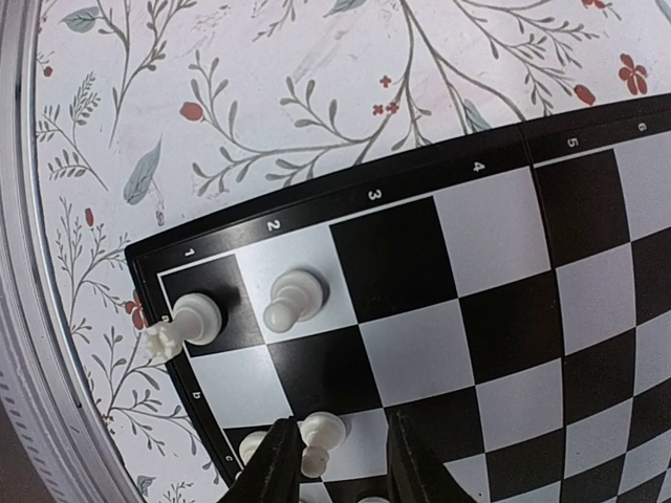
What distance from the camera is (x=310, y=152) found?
0.12 m

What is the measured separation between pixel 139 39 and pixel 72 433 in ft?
0.75

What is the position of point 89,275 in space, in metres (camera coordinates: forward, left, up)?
(0.140, 0.116, -0.012)

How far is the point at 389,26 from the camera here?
4.23 inches

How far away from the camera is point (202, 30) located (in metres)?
0.12

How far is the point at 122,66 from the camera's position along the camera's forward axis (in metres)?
0.12

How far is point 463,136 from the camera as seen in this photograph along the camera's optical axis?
97mm

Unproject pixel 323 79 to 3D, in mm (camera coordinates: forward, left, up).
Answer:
(114, 5, 58)

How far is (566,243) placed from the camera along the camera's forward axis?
95mm

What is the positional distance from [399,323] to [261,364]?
0.158 ft

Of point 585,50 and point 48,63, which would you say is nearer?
point 585,50

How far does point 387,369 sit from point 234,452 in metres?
0.07

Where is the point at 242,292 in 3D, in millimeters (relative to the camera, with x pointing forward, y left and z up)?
(112, 30, -14)

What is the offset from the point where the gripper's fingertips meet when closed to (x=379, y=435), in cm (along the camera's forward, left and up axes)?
(2.0, -1.3, -1.3)

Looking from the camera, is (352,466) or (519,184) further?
(352,466)

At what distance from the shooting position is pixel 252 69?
0.381ft

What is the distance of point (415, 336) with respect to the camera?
0.11 metres

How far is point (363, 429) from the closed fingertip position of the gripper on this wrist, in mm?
24

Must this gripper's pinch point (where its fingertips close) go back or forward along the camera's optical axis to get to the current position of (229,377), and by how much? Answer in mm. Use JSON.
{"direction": "forward", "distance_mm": 24}

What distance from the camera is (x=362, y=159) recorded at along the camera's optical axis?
116mm

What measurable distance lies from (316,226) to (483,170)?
52 mm

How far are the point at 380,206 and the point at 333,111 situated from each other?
39mm

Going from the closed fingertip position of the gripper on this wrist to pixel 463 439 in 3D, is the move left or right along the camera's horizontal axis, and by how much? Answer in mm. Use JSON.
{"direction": "right", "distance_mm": 44}
